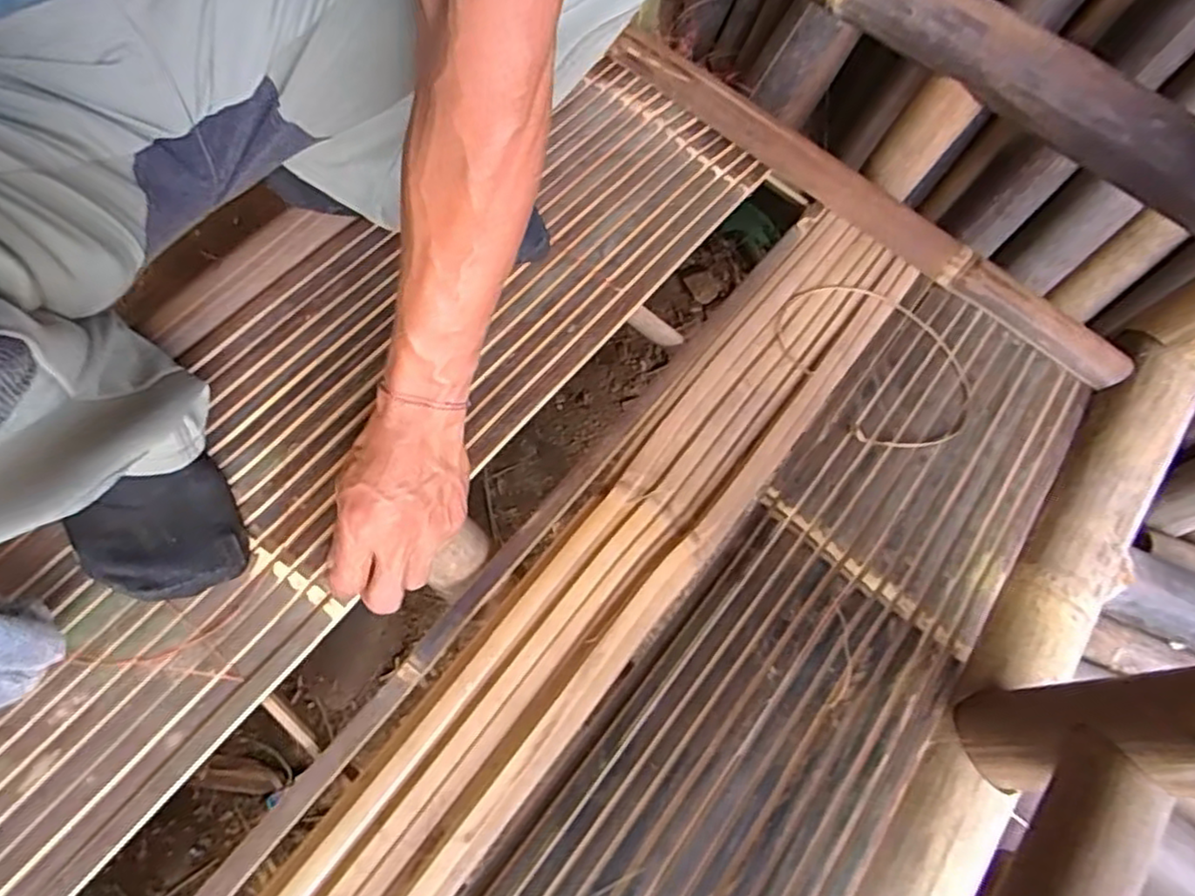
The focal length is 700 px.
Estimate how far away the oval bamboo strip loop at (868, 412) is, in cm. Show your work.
Edges: (815, 285), (943, 444)
Actual span ≈ 17.3 cm
Apparent span = sqrt((943 - 815)^2 + (444 - 285)^2) = 204 px
Distance from the camera = focal length * actual span / apparent span = 700 * 17.3 / 204 = 59.4 cm
